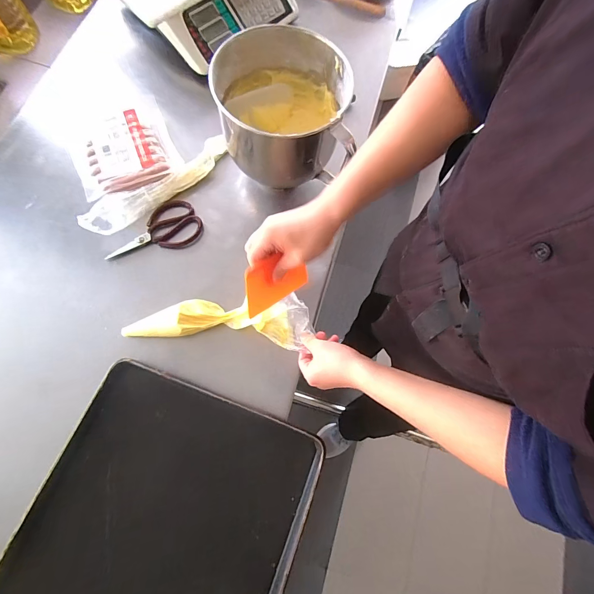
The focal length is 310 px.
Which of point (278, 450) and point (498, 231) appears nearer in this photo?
point (498, 231)

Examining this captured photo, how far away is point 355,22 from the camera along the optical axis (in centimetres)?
95.4

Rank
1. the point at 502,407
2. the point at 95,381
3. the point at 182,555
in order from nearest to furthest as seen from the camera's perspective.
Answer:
1. the point at 502,407
2. the point at 182,555
3. the point at 95,381

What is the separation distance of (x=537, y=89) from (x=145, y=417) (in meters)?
0.659

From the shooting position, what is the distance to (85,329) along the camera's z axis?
0.586 metres

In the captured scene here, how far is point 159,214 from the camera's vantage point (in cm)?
64.2

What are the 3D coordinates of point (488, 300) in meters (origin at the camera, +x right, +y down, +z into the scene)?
(0.147, 0.003, 0.239)

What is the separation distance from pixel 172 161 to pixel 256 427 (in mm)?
564

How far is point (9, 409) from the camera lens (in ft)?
1.798

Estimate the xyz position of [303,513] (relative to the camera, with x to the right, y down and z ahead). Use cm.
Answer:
(1.1, 35.0, 50.5)

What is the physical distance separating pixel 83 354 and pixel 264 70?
2.086ft

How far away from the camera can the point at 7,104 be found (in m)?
1.743

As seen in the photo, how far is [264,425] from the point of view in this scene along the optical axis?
58.7cm

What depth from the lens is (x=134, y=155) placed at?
63.4cm

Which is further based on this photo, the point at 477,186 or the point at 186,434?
the point at 186,434

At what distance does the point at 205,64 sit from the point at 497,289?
0.821 metres

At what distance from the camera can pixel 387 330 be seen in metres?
0.613

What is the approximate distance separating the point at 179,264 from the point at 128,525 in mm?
457

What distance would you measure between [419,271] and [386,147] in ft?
0.530

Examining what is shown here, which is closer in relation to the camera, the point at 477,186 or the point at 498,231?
the point at 498,231

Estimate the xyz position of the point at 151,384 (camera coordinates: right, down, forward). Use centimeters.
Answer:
(-26.9, 16.2, 57.7)

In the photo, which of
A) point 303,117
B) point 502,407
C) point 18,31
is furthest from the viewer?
point 18,31

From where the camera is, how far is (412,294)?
1.321 feet
